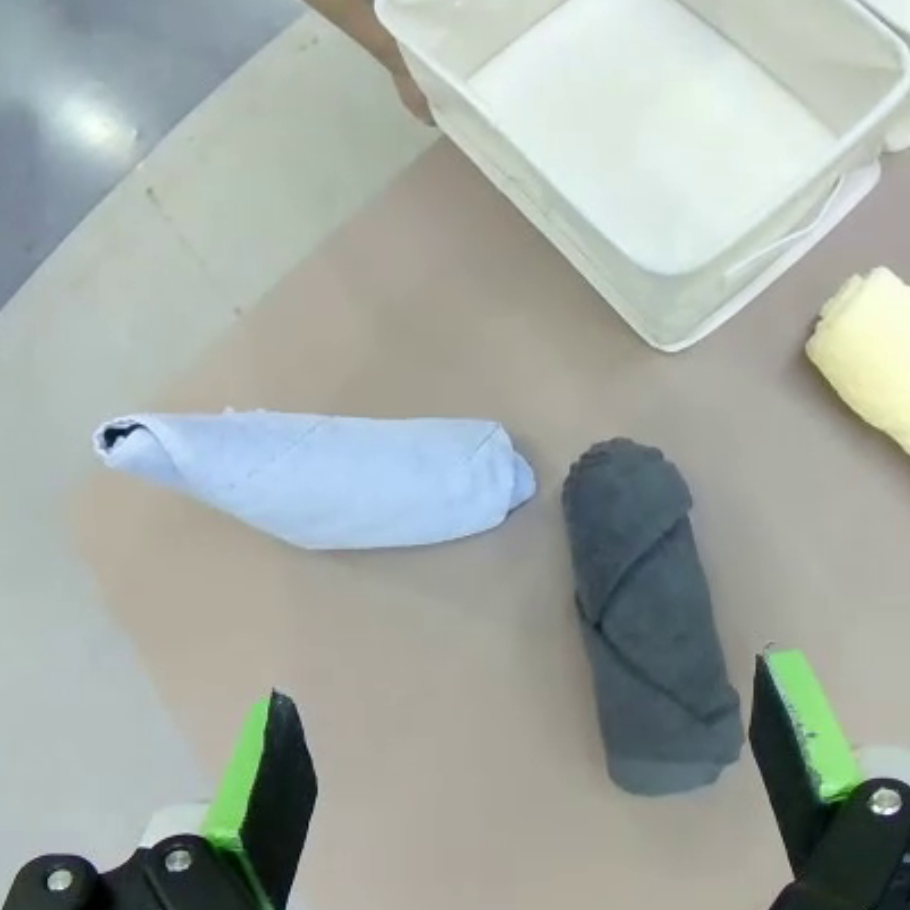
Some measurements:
1. Should I advise someone starting from the dark grey roll at pixel (666, 700) to search to the right in the image for the yellow roll at pixel (904, 368)?
Options: no | yes
yes
2. Does the right side of the frame lie nearer to the dark grey roll at pixel (666, 700) than the left side does?
Options: no | yes
yes
3. Between saying the yellow roll at pixel (904, 368) is on the photo's right and saying it is on the photo's left, which is accurate, the second or the first?
Options: the second | the first
the first
